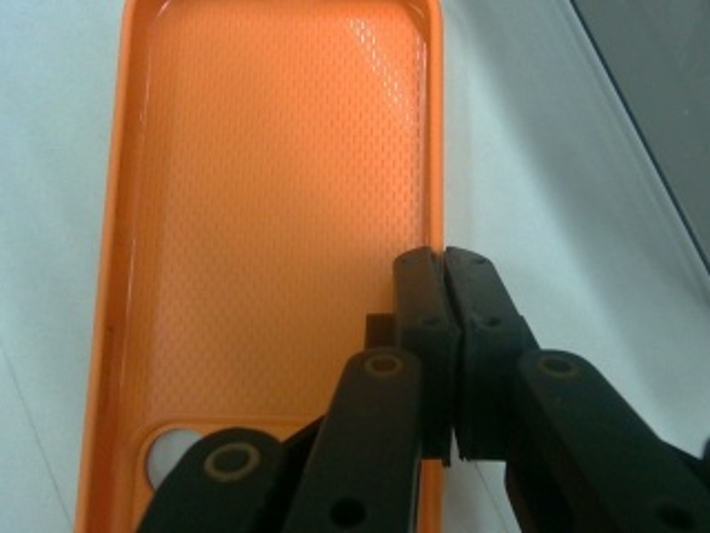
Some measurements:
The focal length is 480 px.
Relative to the camera, the orange phone case at pixel x=258, y=189 sits at a depth of 10.4 cm.
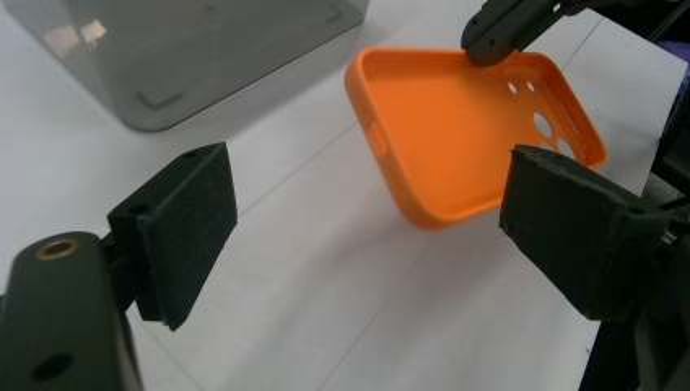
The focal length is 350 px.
Relative to the camera, the case at pixel x=462, y=137 sits at a depth of 16.0 cm.
